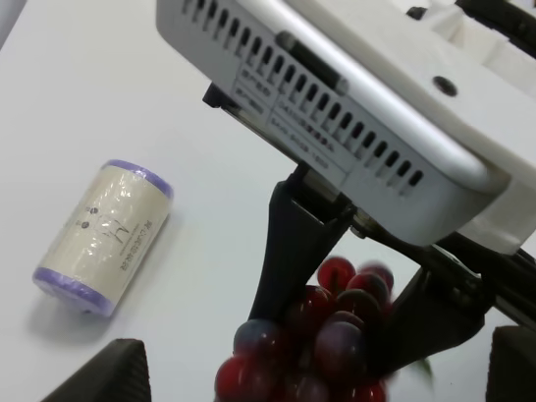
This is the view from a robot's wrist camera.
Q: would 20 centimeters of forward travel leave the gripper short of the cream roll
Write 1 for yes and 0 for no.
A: 1
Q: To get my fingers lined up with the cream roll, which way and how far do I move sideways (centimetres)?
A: left 15.1
